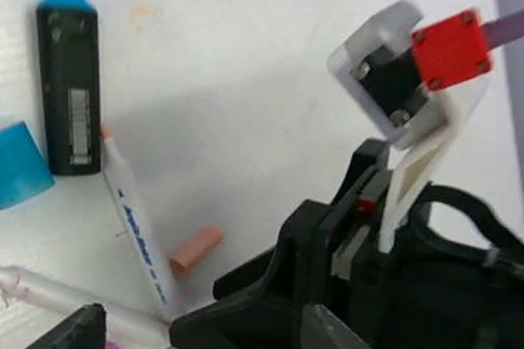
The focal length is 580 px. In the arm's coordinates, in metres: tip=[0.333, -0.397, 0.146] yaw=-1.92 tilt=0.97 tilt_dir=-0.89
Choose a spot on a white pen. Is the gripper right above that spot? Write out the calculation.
White pen: at (21, 283)
Spot straight below the gripper: (31, 260)
Offset right in the image ~ -0.006 m
Offset up in the image ~ -0.010 m
Image right, in the arm's axes = (cos(yaw), sin(yaw)) = (cos(-1.92), sin(-1.92)) = (-0.342, -0.940)
Image up, in the arm's axes = (-sin(yaw), cos(yaw)) = (0.940, -0.342)
Move = offset right * image right + offset up * image up = -0.006 * (-0.342, -0.940) + (-0.010) * (0.940, -0.342) = (-0.007, 0.009) m
Target = tip + move = (0.333, -0.397) + (-0.007, 0.009) = (0.326, -0.388) m
Distance to move = sqrt((-0.007)**2 + 0.009**2) = 0.011 m
Lined up (within 0.02 m)? 0.011 < 0.02, so yes
